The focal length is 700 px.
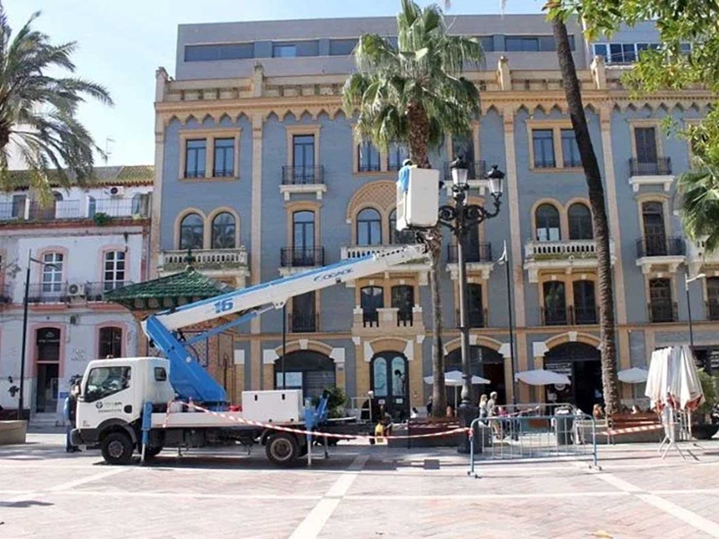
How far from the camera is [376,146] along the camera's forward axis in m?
22.4

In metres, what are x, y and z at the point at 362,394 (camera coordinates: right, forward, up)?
(0.13, 30.55, -5.44)

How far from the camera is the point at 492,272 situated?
101ft

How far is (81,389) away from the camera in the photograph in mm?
15214

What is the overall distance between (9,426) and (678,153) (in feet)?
94.9

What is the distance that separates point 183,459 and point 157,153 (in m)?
20.2

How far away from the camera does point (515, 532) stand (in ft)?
25.4

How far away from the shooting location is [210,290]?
62.4ft

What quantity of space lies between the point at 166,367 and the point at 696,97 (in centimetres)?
2749

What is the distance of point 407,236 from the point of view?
30.7 m

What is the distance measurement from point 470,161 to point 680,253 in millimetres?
9944

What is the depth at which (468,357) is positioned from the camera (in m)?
15.8

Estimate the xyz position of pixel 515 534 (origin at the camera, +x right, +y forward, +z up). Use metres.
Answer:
(1.70, 7.67, -2.89)

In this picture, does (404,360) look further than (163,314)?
Yes

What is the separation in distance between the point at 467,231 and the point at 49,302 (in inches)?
954

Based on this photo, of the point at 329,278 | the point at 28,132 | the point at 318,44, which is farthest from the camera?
the point at 318,44

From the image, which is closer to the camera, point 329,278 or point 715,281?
point 329,278

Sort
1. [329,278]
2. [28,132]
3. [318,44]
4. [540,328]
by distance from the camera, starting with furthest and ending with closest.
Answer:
[318,44]
[540,328]
[28,132]
[329,278]

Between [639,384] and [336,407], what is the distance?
14662mm

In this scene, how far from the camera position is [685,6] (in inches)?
250

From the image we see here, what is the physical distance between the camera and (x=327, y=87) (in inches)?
1292

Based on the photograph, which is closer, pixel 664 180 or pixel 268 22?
pixel 664 180

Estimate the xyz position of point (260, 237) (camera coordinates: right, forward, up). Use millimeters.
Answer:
(-4476, 31819, 1464)
